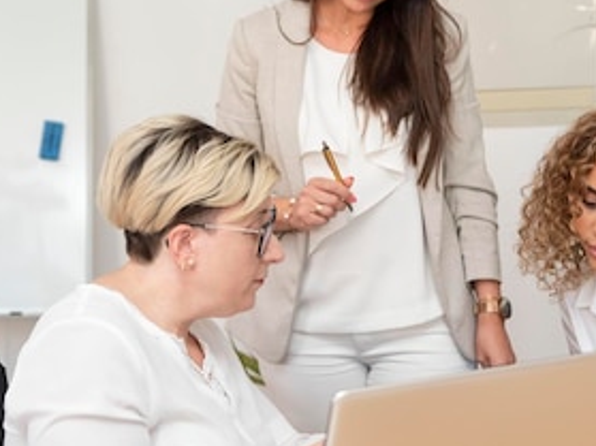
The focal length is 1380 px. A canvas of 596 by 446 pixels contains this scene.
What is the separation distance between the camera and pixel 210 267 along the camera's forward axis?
1648 millimetres

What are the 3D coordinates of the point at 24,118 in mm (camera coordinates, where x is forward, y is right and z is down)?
(3796, -752, -288)

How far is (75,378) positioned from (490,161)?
7.13ft

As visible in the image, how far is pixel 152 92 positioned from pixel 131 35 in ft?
0.60

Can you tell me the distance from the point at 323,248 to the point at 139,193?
732 millimetres

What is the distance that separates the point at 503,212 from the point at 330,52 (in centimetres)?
122

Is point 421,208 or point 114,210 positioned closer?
point 114,210

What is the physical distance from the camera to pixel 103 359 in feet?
4.93

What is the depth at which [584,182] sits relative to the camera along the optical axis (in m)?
2.12

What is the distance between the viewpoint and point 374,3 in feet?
7.46

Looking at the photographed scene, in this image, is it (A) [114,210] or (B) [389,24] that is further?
(B) [389,24]

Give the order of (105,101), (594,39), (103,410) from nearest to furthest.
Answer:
1. (103,410)
2. (594,39)
3. (105,101)

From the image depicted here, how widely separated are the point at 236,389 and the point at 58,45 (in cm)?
227

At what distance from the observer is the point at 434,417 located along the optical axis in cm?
122

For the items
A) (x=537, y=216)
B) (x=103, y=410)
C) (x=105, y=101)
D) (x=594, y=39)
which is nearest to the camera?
(x=103, y=410)

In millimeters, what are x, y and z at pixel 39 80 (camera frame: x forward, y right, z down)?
(3818, -715, -396)

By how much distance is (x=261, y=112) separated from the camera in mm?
2351

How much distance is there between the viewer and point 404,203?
2341 mm

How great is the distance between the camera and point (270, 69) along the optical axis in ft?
7.66

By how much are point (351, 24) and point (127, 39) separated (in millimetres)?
1768

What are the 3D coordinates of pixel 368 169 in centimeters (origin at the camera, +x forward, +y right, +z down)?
(232, 12, -9)

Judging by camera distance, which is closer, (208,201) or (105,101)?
(208,201)

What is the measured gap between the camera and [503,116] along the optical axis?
11.4 feet
